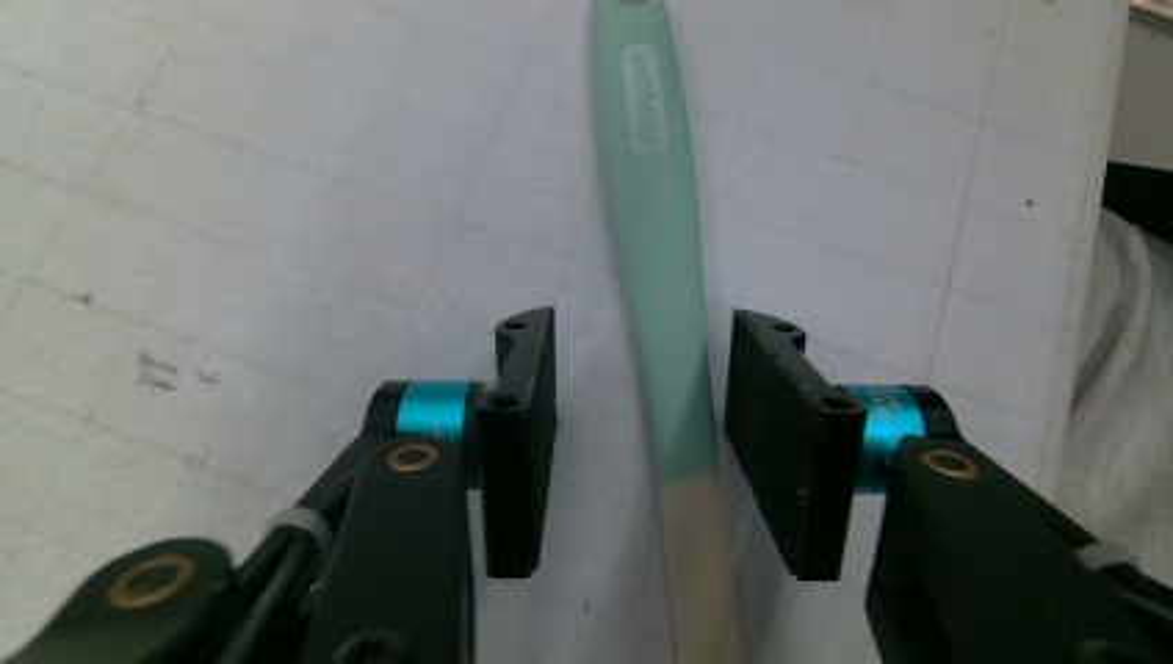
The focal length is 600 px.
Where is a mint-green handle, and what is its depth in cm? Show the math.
Position in the image: (648, 175)
Edges: (615, 244), (697, 234)
Size in pixels = √((697 − 615)² + (244 − 234)²) = 83 px
Actual size ≈ 1.6 cm
Distance from the camera = focal length × actual size ÷ size in pixels = 600 × 1.6 ÷ 83 = 11.6 cm
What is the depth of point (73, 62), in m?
0.125
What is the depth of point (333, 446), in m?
0.109
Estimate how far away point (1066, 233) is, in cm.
12.2
